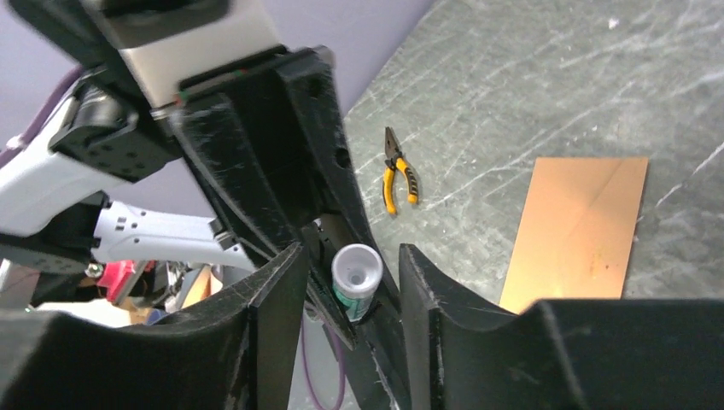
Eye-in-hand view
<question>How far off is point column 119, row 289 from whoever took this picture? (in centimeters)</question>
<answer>125.8 cm.</answer>
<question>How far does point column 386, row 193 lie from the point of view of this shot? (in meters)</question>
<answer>Looks like 0.570 m.</answer>
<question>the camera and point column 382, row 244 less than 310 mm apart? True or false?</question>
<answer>false</answer>
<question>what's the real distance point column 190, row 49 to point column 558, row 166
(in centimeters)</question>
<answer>It comes to 39.6 cm.</answer>
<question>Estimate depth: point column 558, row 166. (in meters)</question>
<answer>It's about 0.416 m away.</answer>
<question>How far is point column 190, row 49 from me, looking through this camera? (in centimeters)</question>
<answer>About 14.0 cm.</answer>
